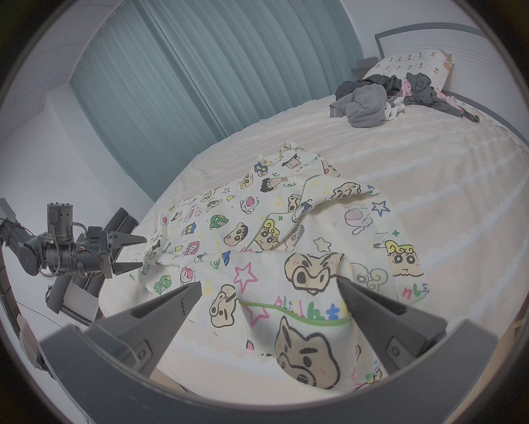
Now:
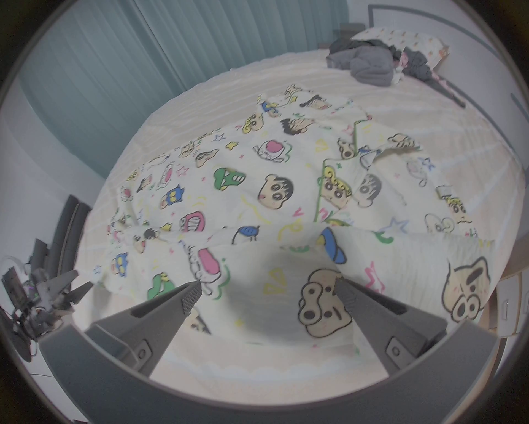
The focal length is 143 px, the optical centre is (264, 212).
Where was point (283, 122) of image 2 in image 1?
[263, 181]
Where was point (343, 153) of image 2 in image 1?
[289, 207]
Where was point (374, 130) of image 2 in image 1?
[322, 183]
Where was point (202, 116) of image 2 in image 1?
[225, 168]
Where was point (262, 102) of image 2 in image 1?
[256, 163]
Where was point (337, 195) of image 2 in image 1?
[269, 240]
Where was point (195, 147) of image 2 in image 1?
[211, 195]
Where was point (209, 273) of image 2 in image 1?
[187, 278]
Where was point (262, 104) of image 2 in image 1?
[255, 165]
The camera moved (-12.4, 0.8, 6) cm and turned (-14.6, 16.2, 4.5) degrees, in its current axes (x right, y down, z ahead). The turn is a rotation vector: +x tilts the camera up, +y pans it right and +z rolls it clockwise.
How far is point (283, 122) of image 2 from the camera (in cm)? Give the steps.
Same point in image 1: (263, 181)
Lens distortion: too large to triangulate
Estimated depth ≈ 21.3 cm
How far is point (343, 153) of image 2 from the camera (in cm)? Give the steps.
Same point in image 1: (289, 207)
Lens distortion: too large to triangulate
Estimated depth ≈ 15.5 cm
